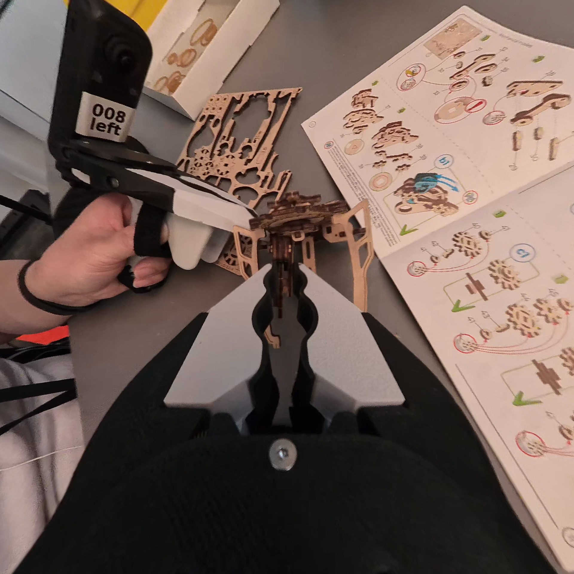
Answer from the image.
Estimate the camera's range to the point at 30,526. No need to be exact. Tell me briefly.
Roughly 8 in from the viewpoint.
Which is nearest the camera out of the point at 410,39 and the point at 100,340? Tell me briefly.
That would be the point at 410,39.
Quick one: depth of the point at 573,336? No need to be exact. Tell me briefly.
It's 4 in away.
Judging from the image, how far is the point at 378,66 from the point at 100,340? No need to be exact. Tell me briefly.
Close to 15 in.
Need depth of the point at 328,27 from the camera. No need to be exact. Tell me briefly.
It's 9 in away.
